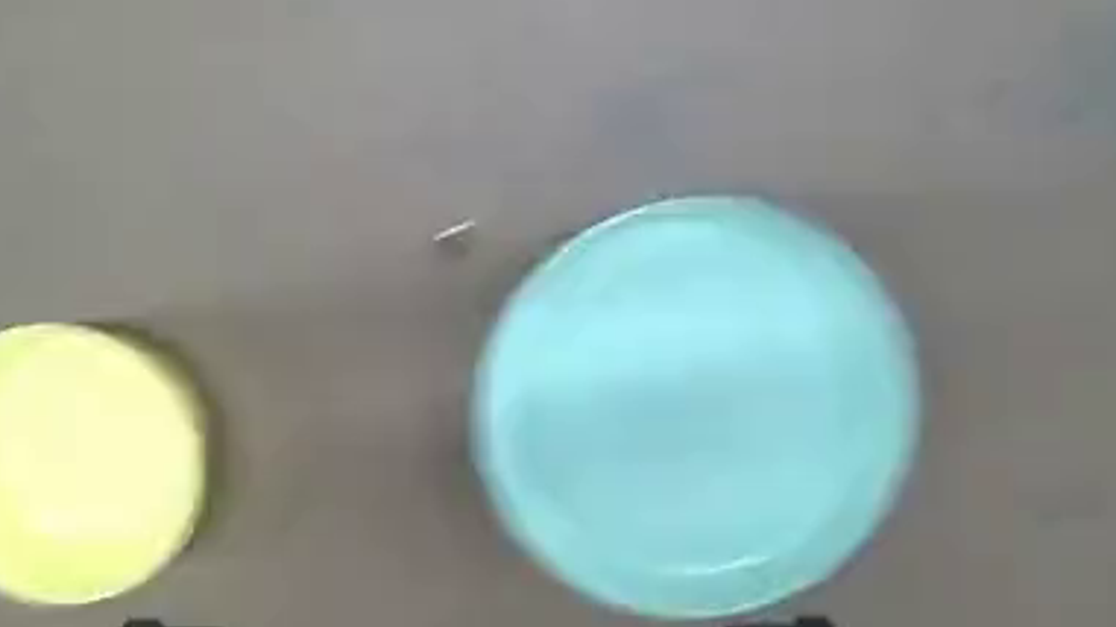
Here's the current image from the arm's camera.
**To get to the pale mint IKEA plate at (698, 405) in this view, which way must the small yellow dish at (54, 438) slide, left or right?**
right

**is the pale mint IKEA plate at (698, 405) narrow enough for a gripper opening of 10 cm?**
no

